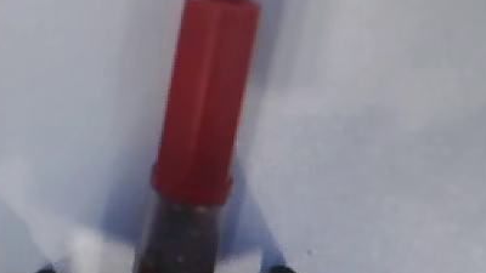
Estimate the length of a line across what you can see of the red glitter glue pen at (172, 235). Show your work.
Real span ≈ 1.3 cm
Edges: (145, 230), (217, 244)
Apparent span = √((217 − 145)² + (244 − 230)²) = 73 px
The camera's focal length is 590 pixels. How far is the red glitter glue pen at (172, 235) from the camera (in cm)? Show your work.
Depth = focal length × real span ÷ apparent span = 590 × 1.3 ÷ 73 = 10.5 cm
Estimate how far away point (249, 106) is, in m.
0.102
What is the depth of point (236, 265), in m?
0.116
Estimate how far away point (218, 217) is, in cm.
10.2
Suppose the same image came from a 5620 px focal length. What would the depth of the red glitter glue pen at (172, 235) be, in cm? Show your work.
Depth = focal length × real span ÷ apparent span = 5620 × 1.3 ÷ 73 = 100.1 cm
